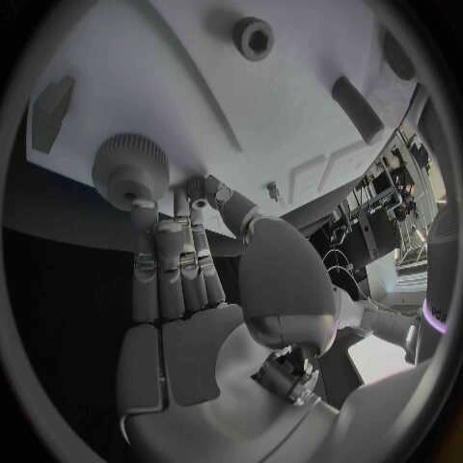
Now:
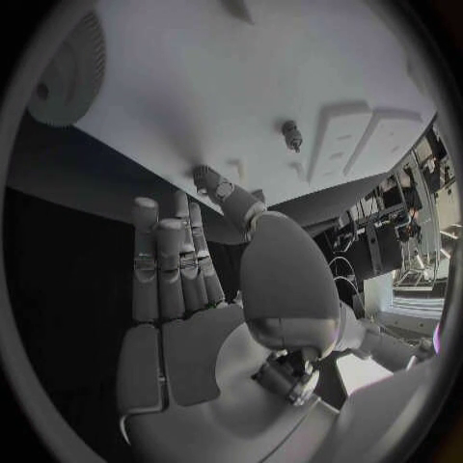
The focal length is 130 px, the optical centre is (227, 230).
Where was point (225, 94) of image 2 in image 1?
[232, 182]
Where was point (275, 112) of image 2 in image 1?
[261, 182]
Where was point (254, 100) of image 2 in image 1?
[248, 181]
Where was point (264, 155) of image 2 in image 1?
[256, 201]
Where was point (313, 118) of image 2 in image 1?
[285, 176]
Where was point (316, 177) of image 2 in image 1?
[296, 200]
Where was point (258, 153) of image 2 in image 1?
[252, 201]
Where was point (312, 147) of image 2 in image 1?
[288, 188]
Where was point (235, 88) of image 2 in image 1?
[238, 179]
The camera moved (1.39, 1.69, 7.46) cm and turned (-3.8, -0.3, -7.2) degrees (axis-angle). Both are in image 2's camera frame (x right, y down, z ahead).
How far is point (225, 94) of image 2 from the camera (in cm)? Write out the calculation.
In image 1: (232, 182)
Lens distortion: too large to triangulate
Depth ≈ 6.4 cm
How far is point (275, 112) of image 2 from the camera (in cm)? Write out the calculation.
In image 1: (261, 182)
Lens distortion: too large to triangulate
Depth ≈ 7.7 cm
